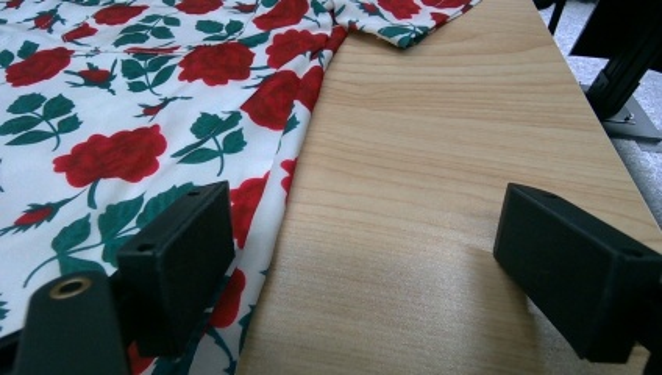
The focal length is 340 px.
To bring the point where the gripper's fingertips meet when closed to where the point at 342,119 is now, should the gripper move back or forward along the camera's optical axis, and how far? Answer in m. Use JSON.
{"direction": "forward", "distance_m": 0.032}

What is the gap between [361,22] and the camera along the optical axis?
0.18 metres

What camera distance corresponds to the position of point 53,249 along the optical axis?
10.5 cm

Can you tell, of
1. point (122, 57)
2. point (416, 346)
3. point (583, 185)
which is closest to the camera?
point (416, 346)

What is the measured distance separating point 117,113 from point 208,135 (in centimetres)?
4.7

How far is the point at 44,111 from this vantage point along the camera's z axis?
5.85 inches

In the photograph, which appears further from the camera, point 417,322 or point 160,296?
point 417,322

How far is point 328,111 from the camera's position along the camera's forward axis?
148 mm

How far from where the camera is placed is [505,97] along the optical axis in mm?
155

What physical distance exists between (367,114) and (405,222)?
56mm

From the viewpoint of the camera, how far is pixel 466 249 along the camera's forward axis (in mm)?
107

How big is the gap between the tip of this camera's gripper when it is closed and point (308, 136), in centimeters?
4.1

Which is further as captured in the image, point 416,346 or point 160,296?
point 416,346

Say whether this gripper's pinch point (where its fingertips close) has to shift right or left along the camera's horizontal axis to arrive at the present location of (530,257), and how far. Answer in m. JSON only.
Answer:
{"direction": "right", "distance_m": 0.038}

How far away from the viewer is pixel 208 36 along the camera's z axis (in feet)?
0.63

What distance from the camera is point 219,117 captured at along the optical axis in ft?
0.47

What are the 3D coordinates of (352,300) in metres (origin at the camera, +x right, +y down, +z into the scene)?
(0.006, 0.032, 0.097)

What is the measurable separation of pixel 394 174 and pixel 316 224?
3.6cm

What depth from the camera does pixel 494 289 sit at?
99 mm

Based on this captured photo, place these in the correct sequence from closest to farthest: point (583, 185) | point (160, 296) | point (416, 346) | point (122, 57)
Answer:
point (160, 296)
point (416, 346)
point (583, 185)
point (122, 57)

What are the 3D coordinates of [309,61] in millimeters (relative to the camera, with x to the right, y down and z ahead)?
(-10, -60, 162)

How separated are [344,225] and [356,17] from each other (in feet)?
0.44

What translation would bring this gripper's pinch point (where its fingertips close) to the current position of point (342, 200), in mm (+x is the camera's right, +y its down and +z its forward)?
(-5, -2, 4)

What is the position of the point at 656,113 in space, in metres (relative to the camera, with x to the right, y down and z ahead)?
(1.143, -0.259, 1.184)

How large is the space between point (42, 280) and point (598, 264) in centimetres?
13.8

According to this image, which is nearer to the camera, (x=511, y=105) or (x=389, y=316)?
(x=389, y=316)

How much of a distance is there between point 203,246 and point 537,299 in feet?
0.25
